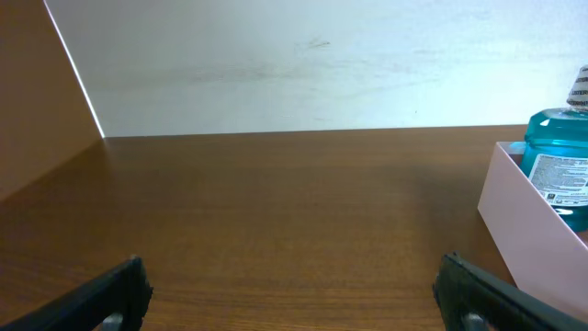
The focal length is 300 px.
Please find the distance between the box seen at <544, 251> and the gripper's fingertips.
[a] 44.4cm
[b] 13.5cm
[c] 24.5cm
[c] 24.5cm
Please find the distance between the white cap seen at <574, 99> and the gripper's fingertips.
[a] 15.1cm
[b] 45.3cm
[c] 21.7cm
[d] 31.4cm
[d] 31.4cm
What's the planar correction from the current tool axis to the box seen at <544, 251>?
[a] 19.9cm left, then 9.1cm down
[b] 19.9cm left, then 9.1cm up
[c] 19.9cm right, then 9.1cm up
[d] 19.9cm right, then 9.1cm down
[d] 19.9cm right, then 9.1cm down
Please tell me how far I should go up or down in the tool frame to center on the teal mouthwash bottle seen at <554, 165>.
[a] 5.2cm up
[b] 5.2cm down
[b] 5.2cm down
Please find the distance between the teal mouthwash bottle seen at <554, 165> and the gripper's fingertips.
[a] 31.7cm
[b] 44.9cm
[a] 31.7cm
